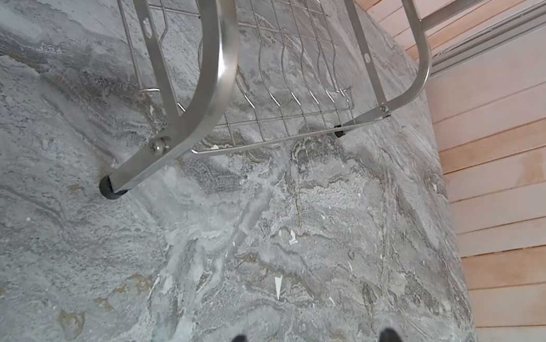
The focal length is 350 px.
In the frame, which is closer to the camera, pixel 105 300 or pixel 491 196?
pixel 105 300

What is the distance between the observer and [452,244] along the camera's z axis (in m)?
0.668

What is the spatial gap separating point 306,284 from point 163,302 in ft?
0.493

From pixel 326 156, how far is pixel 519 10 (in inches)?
24.18

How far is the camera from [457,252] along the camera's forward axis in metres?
0.682

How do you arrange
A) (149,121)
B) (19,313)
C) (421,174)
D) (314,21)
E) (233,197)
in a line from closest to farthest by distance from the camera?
(19,313)
(149,121)
(233,197)
(314,21)
(421,174)

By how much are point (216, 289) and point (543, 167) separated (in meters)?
0.702

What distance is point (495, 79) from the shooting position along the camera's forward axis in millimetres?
733

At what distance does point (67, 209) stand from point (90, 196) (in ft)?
0.048

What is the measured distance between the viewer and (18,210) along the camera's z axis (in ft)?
0.712

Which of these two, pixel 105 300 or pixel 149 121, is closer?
pixel 105 300

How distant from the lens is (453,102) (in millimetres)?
791

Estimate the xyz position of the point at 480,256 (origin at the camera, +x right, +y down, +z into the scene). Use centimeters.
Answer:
(44.6, 17.1, 71.4)

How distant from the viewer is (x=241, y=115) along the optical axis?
1.164 ft

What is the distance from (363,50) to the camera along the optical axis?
1.376ft

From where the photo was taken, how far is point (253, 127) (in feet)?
1.185

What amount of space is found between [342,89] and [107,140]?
34.3 centimetres

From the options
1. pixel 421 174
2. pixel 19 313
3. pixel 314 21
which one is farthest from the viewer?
pixel 421 174

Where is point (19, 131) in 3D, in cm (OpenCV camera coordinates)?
(-14.6, -2.3, 22.6)

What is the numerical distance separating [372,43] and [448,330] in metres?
0.486

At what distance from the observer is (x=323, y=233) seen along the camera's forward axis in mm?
398

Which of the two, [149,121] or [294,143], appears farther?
[294,143]

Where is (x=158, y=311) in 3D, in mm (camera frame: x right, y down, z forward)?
(-75, 88, 256)
